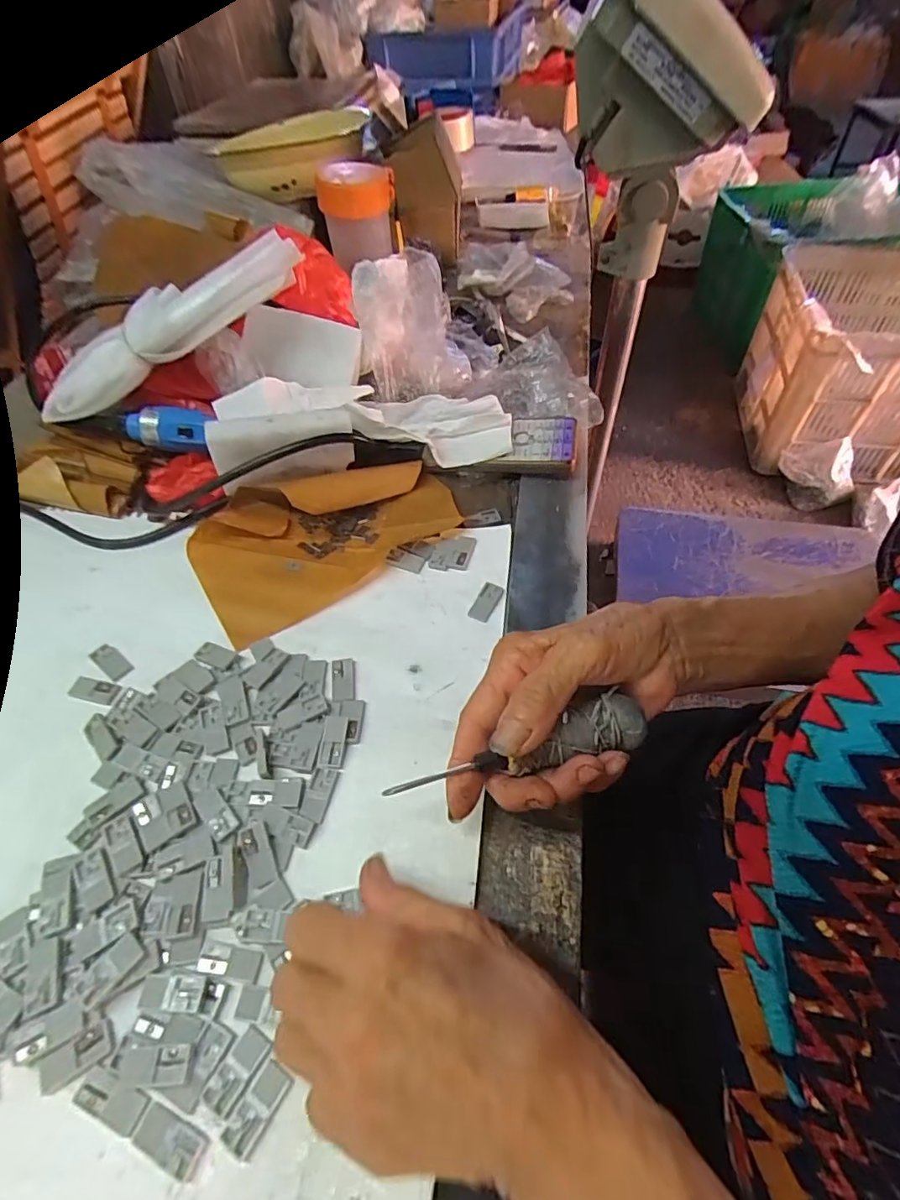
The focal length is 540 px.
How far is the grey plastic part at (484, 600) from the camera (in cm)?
36.0
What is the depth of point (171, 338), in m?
0.42
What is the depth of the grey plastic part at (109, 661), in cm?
34.5
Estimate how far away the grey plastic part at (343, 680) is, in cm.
33.0
